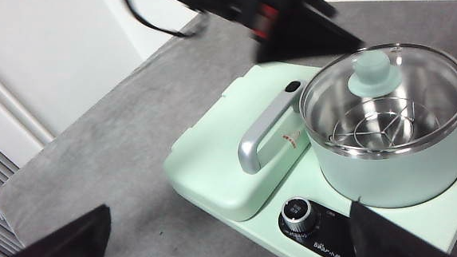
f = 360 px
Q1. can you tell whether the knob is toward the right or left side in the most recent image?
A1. right

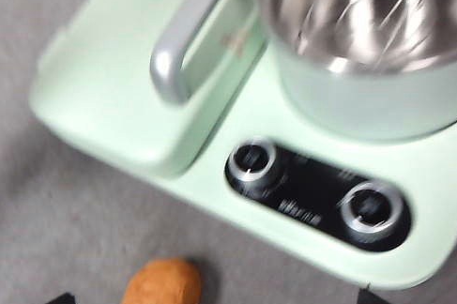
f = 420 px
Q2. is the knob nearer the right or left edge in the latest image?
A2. right

